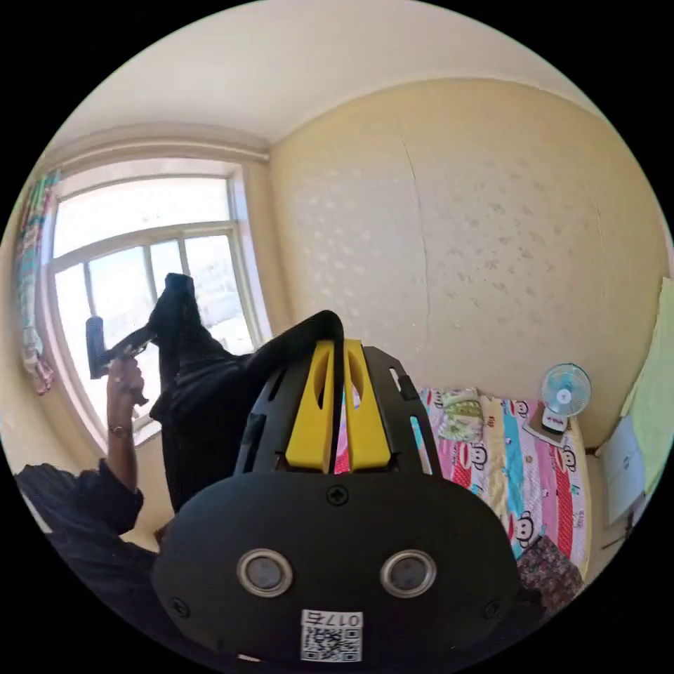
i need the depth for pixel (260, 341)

~198.6 centimetres.

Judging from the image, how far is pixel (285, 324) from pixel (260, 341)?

~32.5 centimetres.

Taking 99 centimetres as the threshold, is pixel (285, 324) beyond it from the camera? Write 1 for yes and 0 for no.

1

